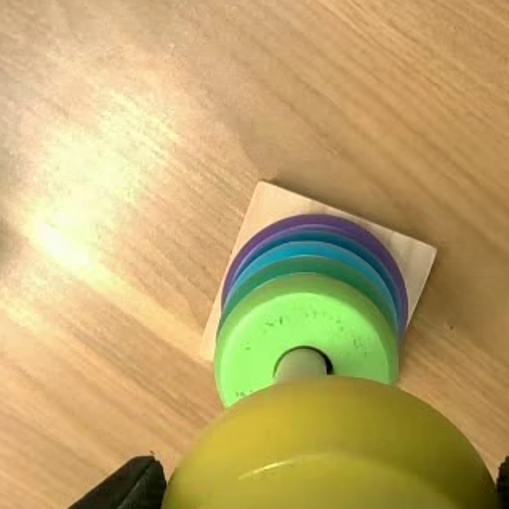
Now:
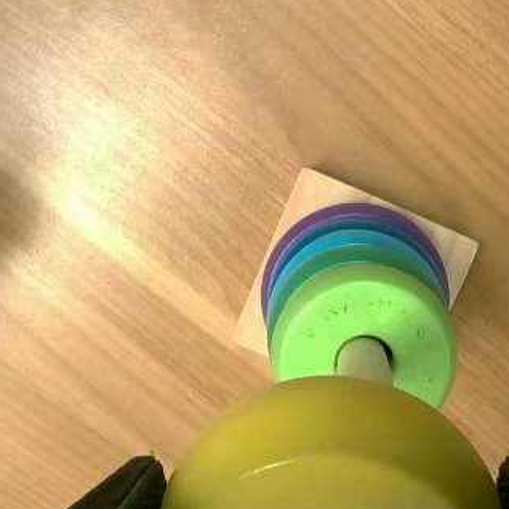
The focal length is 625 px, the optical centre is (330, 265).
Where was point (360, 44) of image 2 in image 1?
[312, 56]
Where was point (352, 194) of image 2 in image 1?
[309, 205]
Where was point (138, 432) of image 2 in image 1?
[112, 450]
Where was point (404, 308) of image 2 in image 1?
[339, 318]
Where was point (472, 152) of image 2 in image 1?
[429, 159]
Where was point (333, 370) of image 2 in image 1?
[274, 382]
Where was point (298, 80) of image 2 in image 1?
[253, 95]
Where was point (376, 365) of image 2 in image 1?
[310, 376]
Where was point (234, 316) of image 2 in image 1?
[200, 330]
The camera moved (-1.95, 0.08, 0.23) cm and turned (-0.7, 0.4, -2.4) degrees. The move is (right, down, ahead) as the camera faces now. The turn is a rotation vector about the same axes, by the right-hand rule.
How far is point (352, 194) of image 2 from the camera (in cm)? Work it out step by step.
In image 1: (309, 205)
Lens distortion: small
Corrected for the turn = (309, 205) rotated by (0.7, -0.4, 2.4) degrees = (307, 196)
Disparity in x = 307 - 352 = -45 px
Pixels from centre = 307 - 330 = -23 px
Depth = (focal length * move right - pixels from centre * move ahead) / disparity = (625 * (-1.95) - (-23) * 0.23) / (-45) = (-1218.75 - (-5.29)) / (-45) = -1213.46 / (-45) = 27.0 cm
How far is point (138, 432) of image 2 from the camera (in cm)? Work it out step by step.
In image 1: (112, 450)
Lens distortion: small
Corrected for the turn = (112, 450) rotated by (0.7, -0.4, 2.4) degrees = (100, 433)
Disparity in x = 100 - 138 = -38 px
Pixels from centre = 100 - 330 = -230 px
Depth = (focal length * move right - pixels from centre * move ahead) / disparity = (625 * (-1.95) - (-230) * 0.23) / (-38) = (-1218.75 - (-52.9)) / (-38) = -1165.85 / (-38) = 30.7 cm
